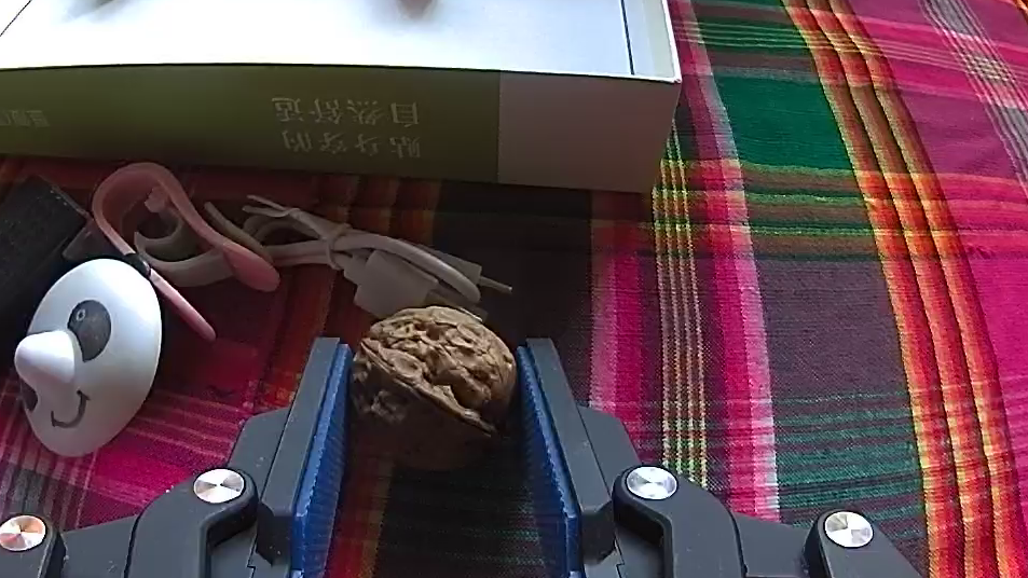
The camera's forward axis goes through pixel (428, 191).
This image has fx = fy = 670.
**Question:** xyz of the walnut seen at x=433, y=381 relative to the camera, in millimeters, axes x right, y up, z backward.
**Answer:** (1, -31, -107)

